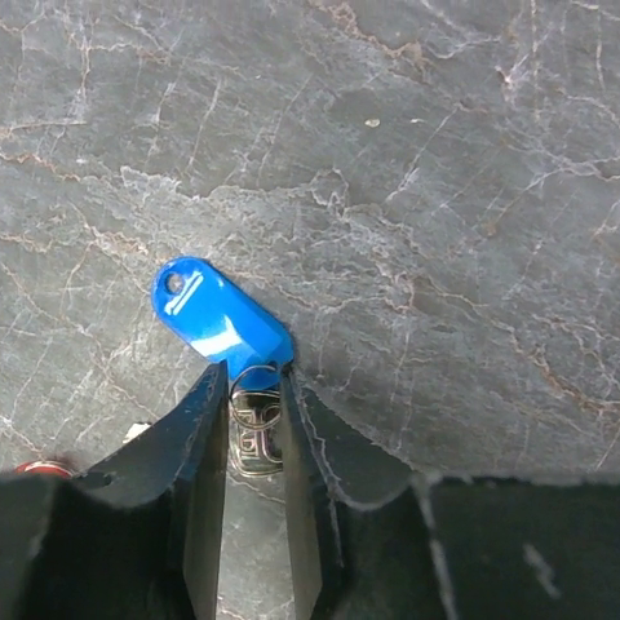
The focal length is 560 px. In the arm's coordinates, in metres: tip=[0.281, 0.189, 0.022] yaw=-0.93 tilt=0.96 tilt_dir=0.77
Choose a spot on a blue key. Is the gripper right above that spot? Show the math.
Blue key: pixel (203, 306)
Going straight down, the gripper lands at: (259, 373)
Offset right in the image: about -0.017 m
Offset up in the image: about 0.019 m
Image right, in the arm's axes = (cos(yaw), sin(yaw)) = (cos(-0.93), sin(-0.93)) = (0.598, -0.802)
Image up, in the arm's axes = (-sin(yaw), cos(yaw)) = (0.802, 0.598)
Move = offset right * image right + offset up * image up = -0.017 * (0.598, -0.802) + 0.019 * (0.802, 0.598) = (0.005, 0.025) m
New position = tip + move = (0.281, 0.189) + (0.005, 0.025) = (0.286, 0.214) m
Length of the move = sqrt(0.005^2 + 0.025^2) = 0.025 m
Lined up (within 0.02 m)? 0.025 >= 0.02, so no
